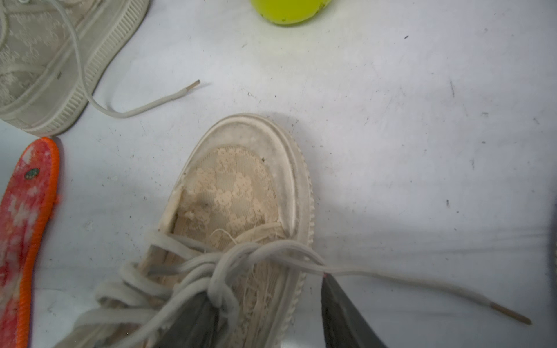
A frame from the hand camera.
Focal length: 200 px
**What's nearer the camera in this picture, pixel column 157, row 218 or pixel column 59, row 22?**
Pixel column 157, row 218 is nearer.

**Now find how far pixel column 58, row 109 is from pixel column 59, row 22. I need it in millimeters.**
approx 87mm

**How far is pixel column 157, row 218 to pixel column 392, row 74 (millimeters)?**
238mm

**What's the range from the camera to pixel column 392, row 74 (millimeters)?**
Roughly 168mm from the viewpoint.

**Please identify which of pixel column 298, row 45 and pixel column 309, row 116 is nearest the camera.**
Pixel column 309, row 116 sits closer.

